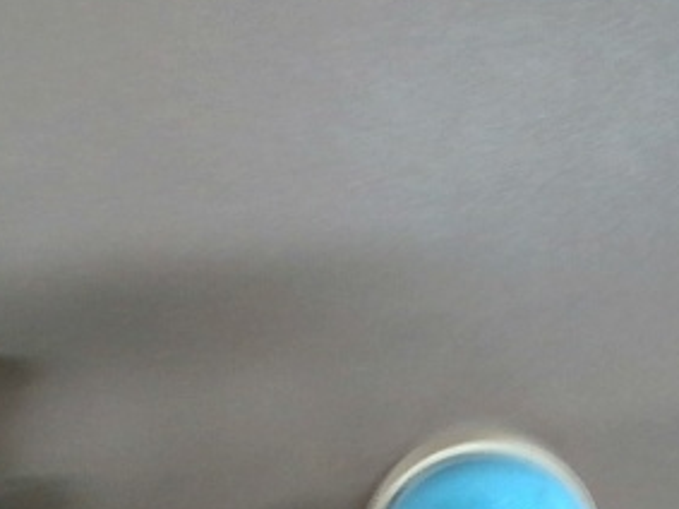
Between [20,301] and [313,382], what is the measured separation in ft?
0.269

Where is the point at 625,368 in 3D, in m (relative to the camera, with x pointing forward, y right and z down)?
(0.256, 0.080, 0.032)

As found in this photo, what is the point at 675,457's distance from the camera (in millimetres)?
257

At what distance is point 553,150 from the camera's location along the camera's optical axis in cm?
25.2

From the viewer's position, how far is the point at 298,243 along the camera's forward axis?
25.4 centimetres

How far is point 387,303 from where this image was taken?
255 millimetres

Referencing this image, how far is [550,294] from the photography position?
25.5cm

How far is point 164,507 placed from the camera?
0.848ft

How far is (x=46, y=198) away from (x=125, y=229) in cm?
2.2

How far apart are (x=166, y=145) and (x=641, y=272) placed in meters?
0.135

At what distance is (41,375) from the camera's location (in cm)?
25.6

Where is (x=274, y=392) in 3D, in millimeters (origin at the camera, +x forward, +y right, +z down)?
(257, -18, 38)

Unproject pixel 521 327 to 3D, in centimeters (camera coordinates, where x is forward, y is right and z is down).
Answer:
(25.5, 5.1, 2.0)

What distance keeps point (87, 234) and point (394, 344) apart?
0.088 meters

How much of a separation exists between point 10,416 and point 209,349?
0.187 feet

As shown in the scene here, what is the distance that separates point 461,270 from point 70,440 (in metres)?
0.117

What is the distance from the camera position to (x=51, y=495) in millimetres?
258

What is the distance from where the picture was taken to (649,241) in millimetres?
254
